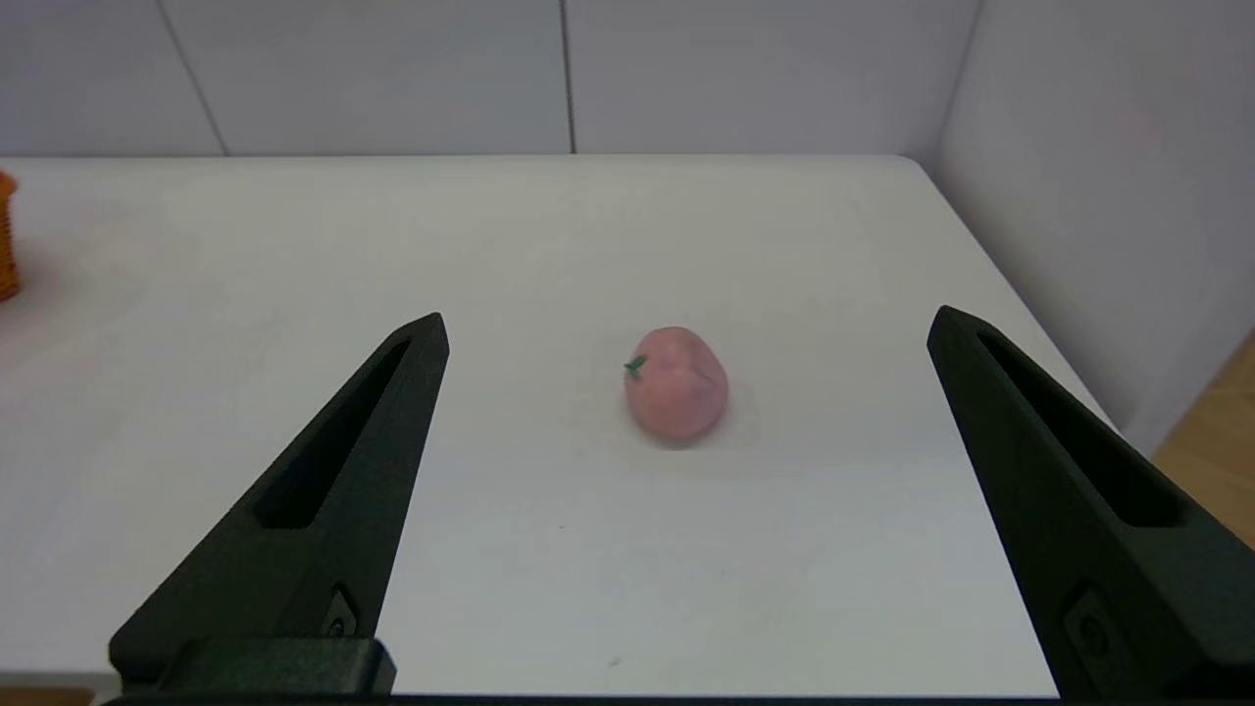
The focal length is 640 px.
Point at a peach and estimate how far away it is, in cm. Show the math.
Location: (677, 382)
Edge pixels: (641, 341), (707, 434)
Span in pixels = √((707 − 641)² + (434 − 341)²) = 114 px
Actual span ≈ 8.3 cm
Distance from the camera = focal length × actual span / span in pixels = 640 × 8.3 / 114 = 46.6 cm
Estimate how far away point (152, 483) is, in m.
0.442
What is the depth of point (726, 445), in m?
0.461
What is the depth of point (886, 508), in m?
0.419
